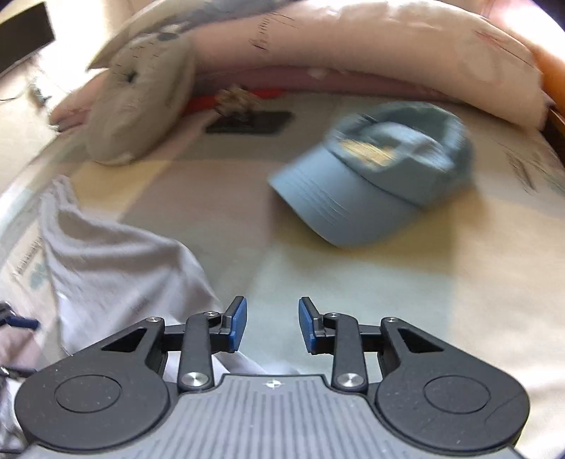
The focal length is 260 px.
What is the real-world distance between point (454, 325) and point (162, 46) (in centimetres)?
63.5

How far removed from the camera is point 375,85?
1.345 feet

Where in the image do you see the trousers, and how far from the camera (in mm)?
[116, 268], 271 mm

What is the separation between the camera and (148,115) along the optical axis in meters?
0.41

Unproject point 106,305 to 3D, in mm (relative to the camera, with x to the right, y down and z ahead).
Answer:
(-182, 70, 240)

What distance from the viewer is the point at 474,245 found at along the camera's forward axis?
0.20 m

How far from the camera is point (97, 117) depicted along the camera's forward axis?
0.46 m

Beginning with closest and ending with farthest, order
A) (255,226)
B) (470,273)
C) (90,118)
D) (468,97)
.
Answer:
1. (470,273)
2. (255,226)
3. (468,97)
4. (90,118)

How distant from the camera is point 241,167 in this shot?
13.28 inches

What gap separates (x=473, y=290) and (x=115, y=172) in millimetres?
566

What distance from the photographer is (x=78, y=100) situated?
0.75m

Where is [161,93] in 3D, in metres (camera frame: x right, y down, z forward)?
(-0.208, -0.274, 0.402)

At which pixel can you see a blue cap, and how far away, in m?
[366, 198], 0.231 m

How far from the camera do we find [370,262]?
0.22 metres

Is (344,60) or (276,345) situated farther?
(344,60)

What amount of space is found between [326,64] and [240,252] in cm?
39.8

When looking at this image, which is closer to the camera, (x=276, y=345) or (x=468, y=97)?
(x=276, y=345)

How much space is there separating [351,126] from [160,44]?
17.26 inches

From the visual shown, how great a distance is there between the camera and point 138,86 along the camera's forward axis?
1.332 feet
